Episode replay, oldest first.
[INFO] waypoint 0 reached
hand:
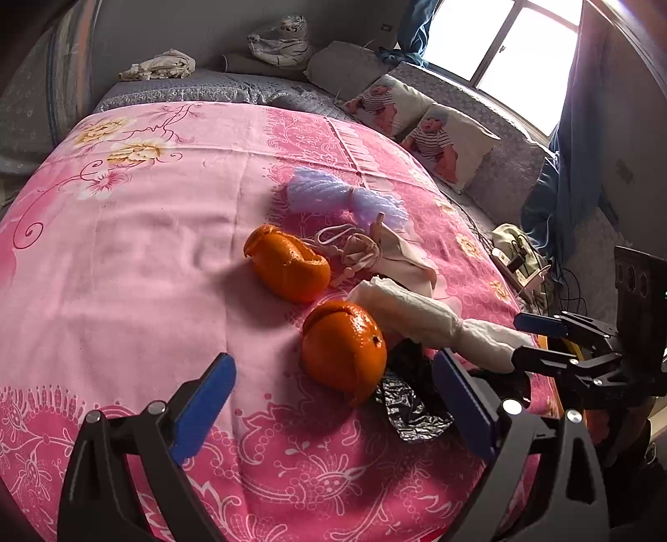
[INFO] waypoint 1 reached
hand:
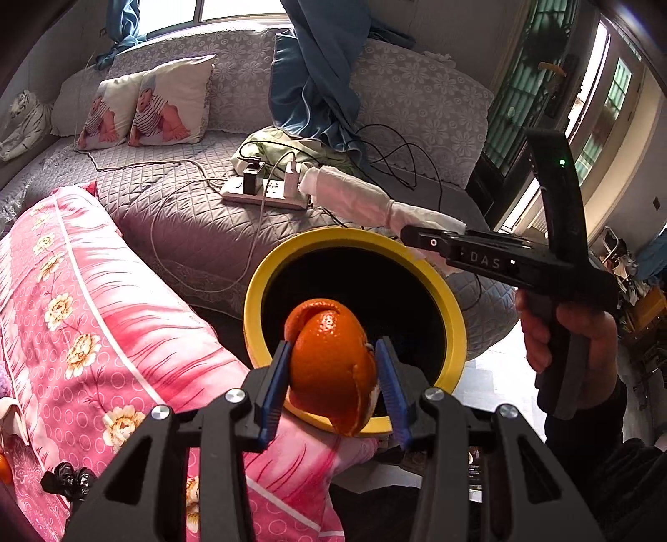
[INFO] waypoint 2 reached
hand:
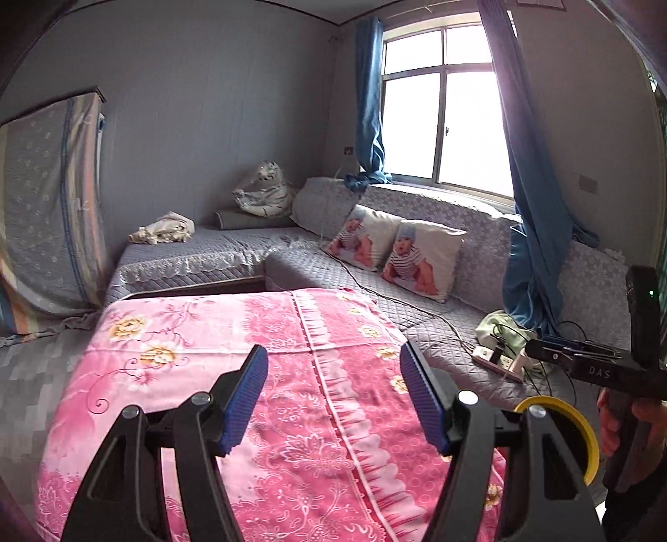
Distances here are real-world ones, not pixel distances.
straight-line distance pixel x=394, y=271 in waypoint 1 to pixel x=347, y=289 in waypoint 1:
8.1 centimeters
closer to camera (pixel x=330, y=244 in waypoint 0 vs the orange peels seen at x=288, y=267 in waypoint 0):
the orange peels seen at x=288, y=267 in waypoint 0
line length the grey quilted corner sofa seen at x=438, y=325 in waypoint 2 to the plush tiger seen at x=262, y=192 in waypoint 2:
189.8 centimeters
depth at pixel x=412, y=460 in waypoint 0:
13.5 centimeters
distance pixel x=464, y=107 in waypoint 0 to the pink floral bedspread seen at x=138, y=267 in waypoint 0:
153.8 centimeters
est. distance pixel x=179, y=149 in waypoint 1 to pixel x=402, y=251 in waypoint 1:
83.6 centimeters
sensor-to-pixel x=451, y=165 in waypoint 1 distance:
82.5 centimeters
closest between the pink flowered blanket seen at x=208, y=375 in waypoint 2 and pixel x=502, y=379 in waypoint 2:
the pink flowered blanket seen at x=208, y=375 in waypoint 2
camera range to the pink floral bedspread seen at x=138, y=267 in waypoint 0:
15.1 centimeters
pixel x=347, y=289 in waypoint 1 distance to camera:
41.4 centimeters
